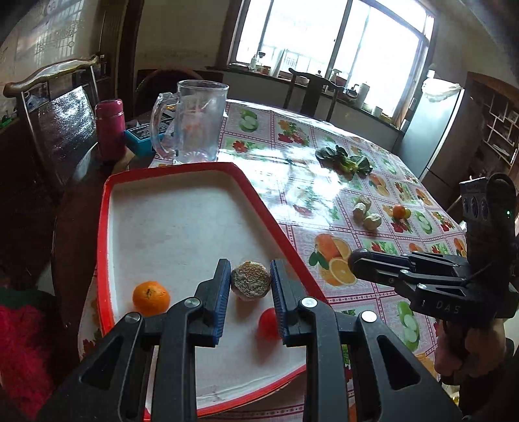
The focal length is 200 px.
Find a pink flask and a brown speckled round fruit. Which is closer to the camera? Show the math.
Pink flask: pixel (110, 130), depth ≈ 31.2 cm
Brown speckled round fruit: pixel (250, 285), depth ≈ 11.0 cm
Depths: 11.0 < 31.2
Answer: brown speckled round fruit
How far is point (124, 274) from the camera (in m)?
0.177
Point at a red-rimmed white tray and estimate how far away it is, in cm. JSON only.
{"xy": [169, 227], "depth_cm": 23.5}
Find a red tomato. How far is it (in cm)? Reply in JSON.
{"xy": [268, 328], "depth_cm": 15.6}
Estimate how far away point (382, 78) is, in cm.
124.2
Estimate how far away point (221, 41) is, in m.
1.149
